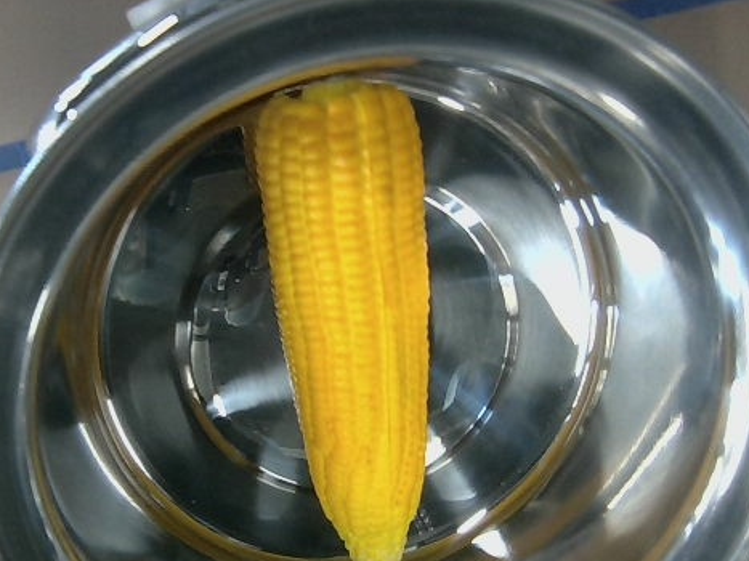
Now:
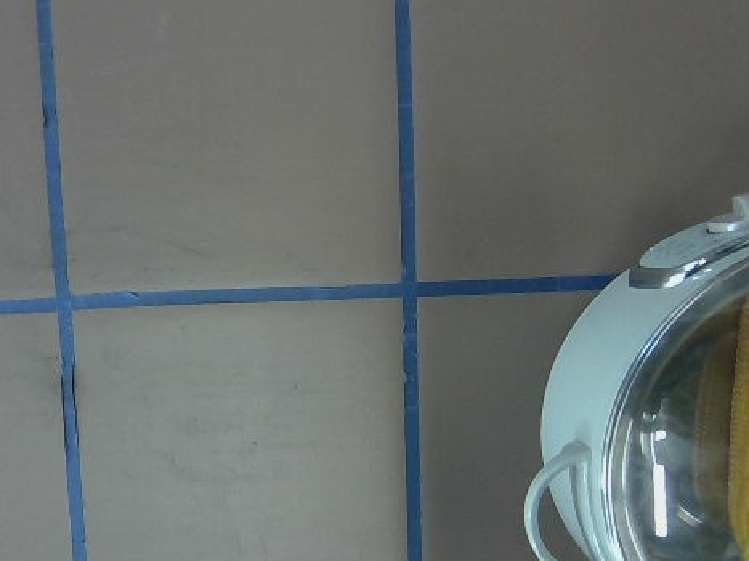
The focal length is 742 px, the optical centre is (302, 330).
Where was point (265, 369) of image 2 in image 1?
out of view
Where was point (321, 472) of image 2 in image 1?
out of view
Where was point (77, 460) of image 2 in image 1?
out of view
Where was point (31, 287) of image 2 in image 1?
out of view
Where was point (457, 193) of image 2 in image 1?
out of view
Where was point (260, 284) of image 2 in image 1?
out of view
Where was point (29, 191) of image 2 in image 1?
out of view
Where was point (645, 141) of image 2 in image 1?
out of view
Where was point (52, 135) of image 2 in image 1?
out of view
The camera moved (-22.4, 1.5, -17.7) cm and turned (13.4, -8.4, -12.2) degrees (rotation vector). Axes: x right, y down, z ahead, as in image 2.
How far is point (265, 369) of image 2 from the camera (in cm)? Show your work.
Match in image 1: out of view, so can't triangulate
Estimated depth ≈ 51.1 cm
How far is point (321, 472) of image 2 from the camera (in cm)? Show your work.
Match in image 1: out of view, so can't triangulate
Estimated depth ≈ 51.5 cm
